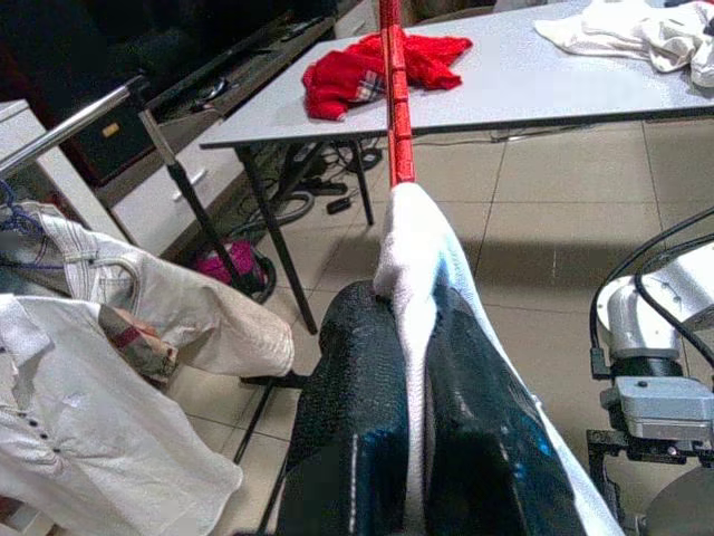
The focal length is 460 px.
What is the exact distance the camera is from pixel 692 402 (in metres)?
0.280

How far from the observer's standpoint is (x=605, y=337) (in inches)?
14.54

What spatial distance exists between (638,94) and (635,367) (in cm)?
58.8

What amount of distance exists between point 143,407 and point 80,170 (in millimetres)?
789

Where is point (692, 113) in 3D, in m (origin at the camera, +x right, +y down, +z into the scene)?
(0.499, -0.237, 0.673)

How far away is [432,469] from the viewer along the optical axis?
0.060 metres

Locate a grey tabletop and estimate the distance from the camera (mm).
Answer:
(558,78), 835 mm

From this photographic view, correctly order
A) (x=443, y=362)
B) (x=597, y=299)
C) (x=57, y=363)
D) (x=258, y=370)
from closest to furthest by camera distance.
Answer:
(x=443, y=362) → (x=597, y=299) → (x=57, y=363) → (x=258, y=370)

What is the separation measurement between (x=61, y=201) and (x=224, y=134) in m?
0.432

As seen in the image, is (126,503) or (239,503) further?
(239,503)

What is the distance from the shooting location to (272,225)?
3.860ft

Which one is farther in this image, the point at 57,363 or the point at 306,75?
the point at 306,75

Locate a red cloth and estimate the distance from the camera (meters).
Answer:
(367,67), 0.919 meters

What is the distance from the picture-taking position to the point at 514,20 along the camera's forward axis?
1.091m

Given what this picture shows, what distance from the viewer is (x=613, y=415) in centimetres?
34.5

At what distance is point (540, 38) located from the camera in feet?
3.233

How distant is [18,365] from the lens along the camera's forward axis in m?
0.551

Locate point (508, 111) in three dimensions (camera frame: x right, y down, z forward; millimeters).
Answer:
(260, -281, 790)

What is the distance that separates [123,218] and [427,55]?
0.876 meters
